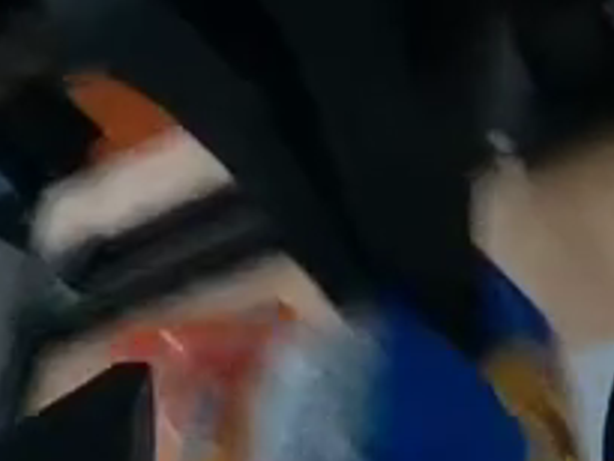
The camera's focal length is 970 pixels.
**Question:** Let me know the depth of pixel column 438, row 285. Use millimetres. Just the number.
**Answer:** 144

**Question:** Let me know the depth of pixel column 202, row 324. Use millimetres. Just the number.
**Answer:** 482

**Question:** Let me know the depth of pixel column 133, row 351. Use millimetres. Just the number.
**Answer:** 514

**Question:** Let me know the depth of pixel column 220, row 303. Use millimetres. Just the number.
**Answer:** 549

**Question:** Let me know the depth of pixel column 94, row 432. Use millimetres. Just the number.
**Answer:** 85

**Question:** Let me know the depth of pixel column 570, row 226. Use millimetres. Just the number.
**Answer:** 457

